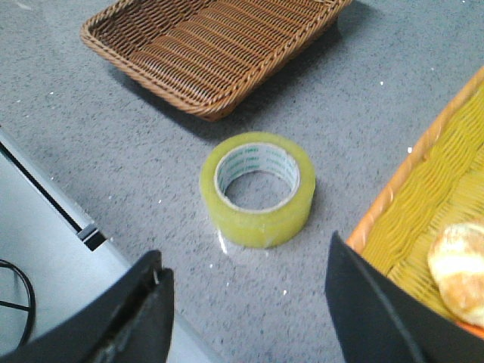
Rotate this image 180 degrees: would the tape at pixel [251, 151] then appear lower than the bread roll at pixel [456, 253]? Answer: yes
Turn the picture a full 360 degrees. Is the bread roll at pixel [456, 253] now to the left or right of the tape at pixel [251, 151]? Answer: right
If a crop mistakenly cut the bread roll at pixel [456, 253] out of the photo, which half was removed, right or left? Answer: right
